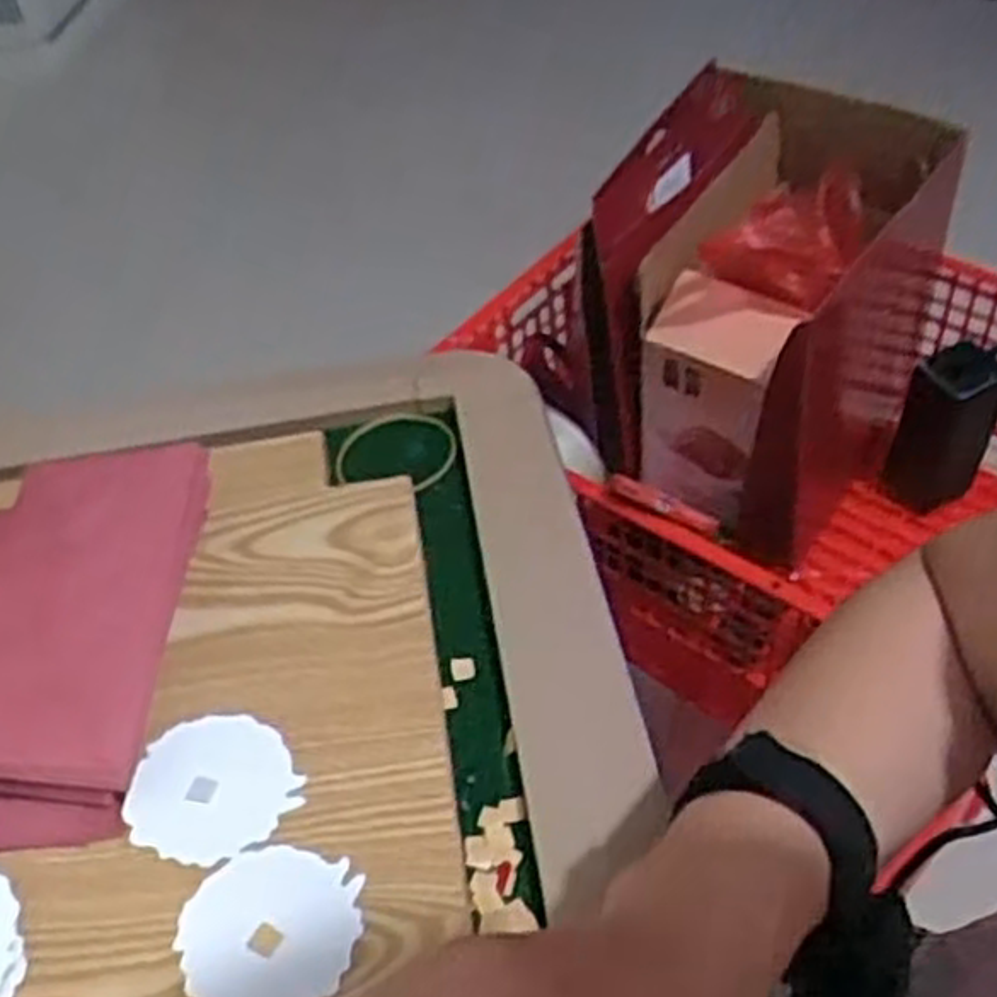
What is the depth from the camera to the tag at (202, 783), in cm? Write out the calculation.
Opposite edges: (124, 800), (304, 800)
Actual span across the line of sight: about 7.5 cm
Span in pixels = 304 - 124 = 180 px
Focal length: about 1190 px
Depth = focal length * actual span / span in pixels = 1190 * 7.5 / 180 = 49.6 cm
